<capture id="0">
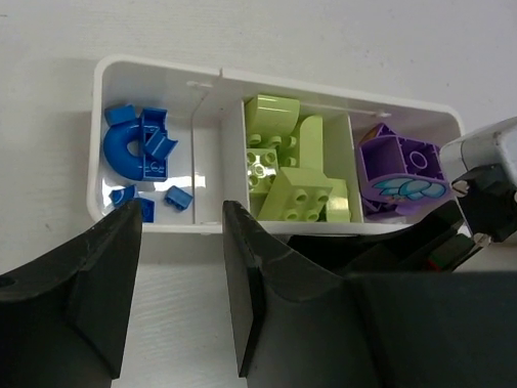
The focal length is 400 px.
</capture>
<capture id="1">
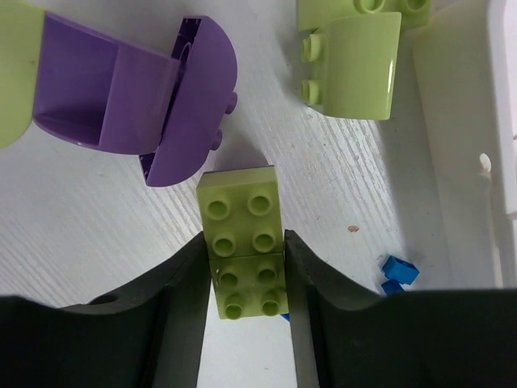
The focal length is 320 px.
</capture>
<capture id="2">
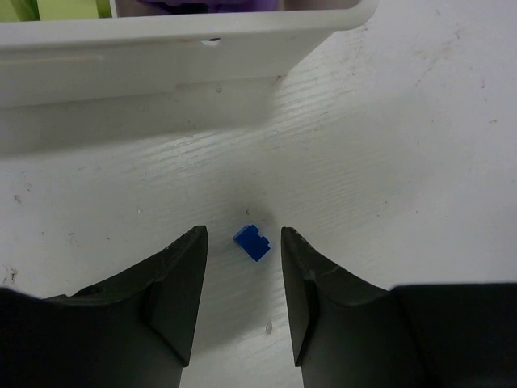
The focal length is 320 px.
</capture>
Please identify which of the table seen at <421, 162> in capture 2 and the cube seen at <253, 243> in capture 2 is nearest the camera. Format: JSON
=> {"value": "cube"}
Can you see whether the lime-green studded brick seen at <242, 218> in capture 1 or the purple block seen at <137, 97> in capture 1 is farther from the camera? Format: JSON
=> {"value": "lime-green studded brick"}
